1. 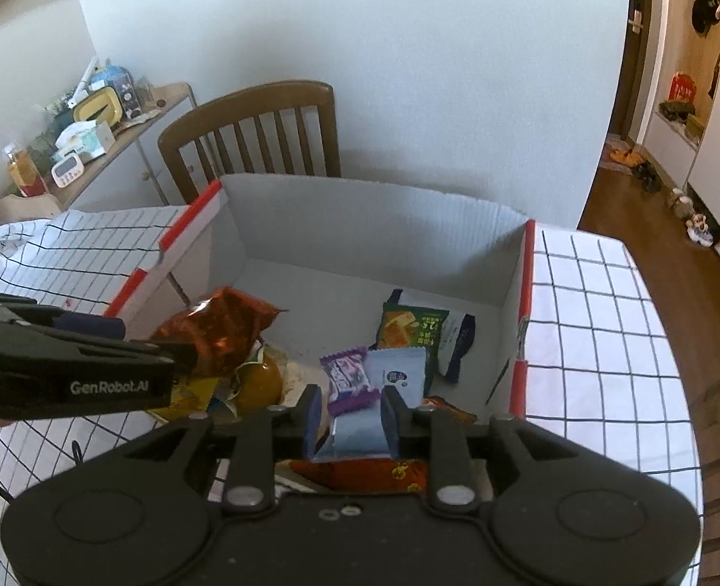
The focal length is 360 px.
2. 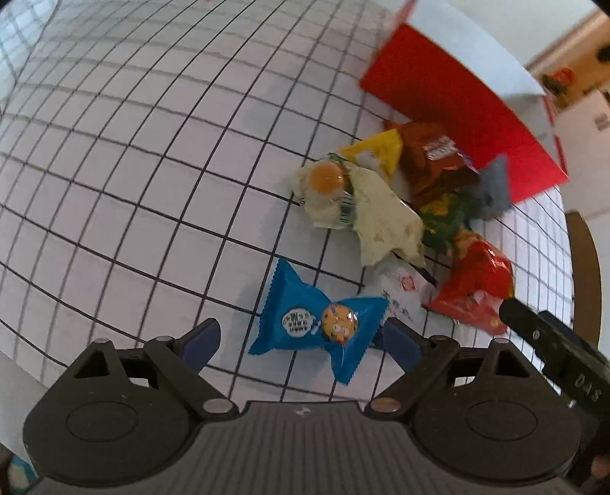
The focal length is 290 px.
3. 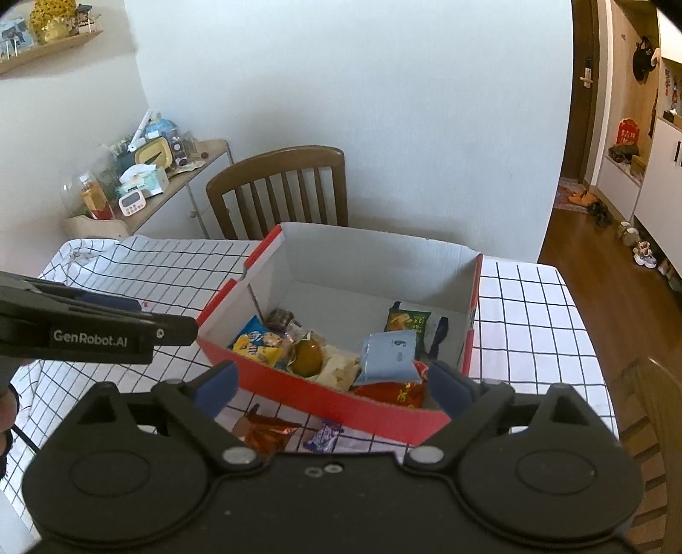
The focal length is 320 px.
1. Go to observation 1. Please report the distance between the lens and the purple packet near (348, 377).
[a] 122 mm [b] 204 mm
[b] 204 mm
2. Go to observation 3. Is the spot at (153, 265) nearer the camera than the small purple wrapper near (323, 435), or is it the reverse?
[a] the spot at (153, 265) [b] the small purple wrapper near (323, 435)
[b] the small purple wrapper near (323, 435)
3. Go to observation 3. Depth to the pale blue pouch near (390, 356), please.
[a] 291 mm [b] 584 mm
[a] 291 mm
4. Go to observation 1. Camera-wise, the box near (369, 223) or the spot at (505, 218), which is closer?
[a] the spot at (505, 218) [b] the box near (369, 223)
[a] the spot at (505, 218)
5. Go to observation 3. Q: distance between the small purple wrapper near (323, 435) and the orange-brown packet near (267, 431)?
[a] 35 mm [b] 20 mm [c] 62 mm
[c] 62 mm
